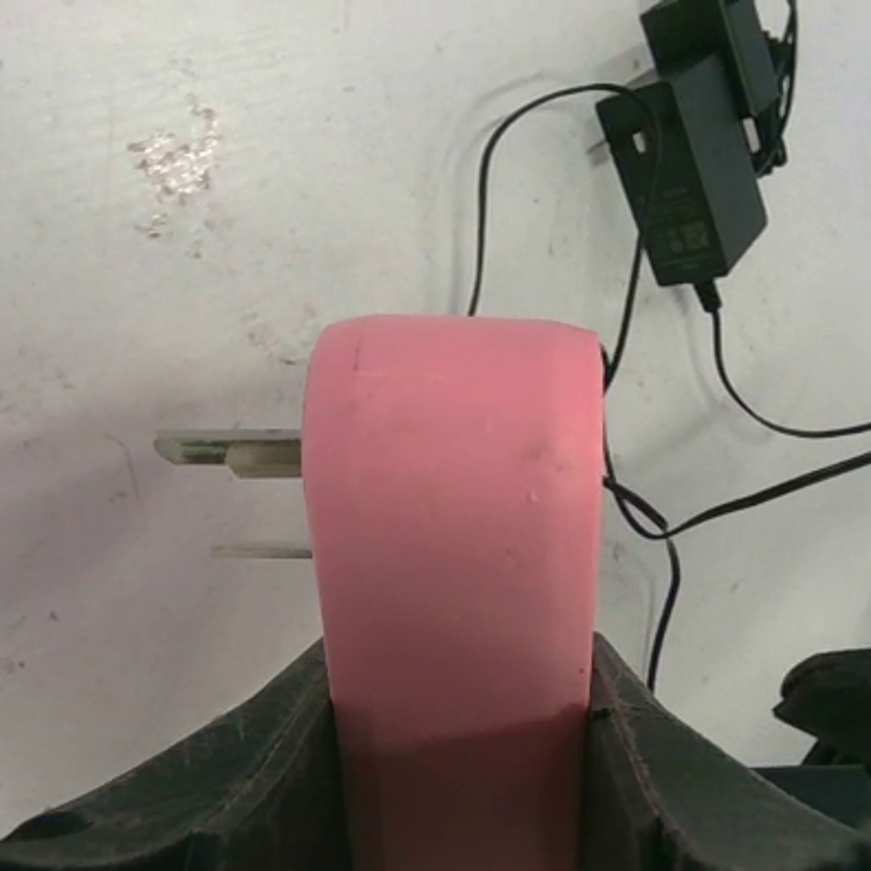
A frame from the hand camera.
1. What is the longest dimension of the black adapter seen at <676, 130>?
0.074 m
